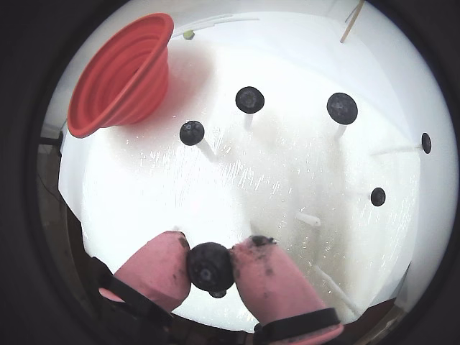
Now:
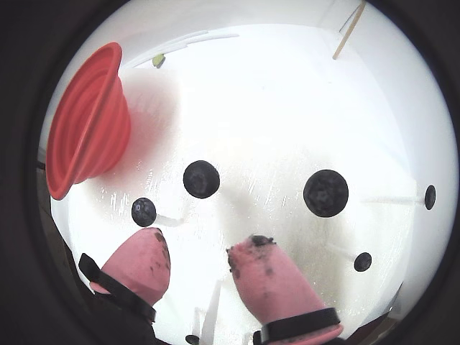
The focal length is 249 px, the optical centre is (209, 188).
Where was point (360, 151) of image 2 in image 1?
[384, 85]
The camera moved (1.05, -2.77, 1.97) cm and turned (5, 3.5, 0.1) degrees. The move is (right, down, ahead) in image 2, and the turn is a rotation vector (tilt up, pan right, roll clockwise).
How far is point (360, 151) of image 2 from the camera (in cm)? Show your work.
Same point in image 1: (384, 85)
Lens distortion: small
Without the rotation = (384, 85) rotated by (-5, -3.5, -0.1) degrees = (357, 113)
Disparity in y = 113 - 151 = -38 px
Pixels from centre = 113 - 188 = -75 px
Depth = (focal length · move down - pixels from centre · move ahead) / disparity = (249 · (-2.77) - (-75) · 1.97) / (-38) = (-689.73 - (-147.75)) / (-38) = -541.98 / (-38) = 14.3 cm
